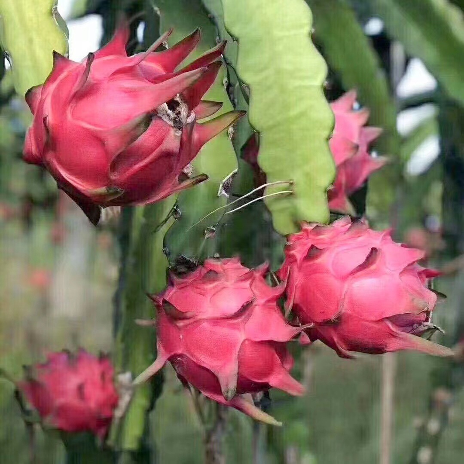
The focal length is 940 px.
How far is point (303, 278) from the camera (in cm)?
65.2
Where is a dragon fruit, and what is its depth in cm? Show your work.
Position in the image: (123, 122)
Edges: (27, 161), (220, 66)
Size in the image = √((220 − 27)² + (161 − 66)²) = 215 px
Physical size ≈ 13.5 cm
Distance = focal length × physical size / size in the image = 940 × 13.5 / 215 = 59.0 cm
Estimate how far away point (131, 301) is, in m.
0.841
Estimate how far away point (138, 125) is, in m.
0.572
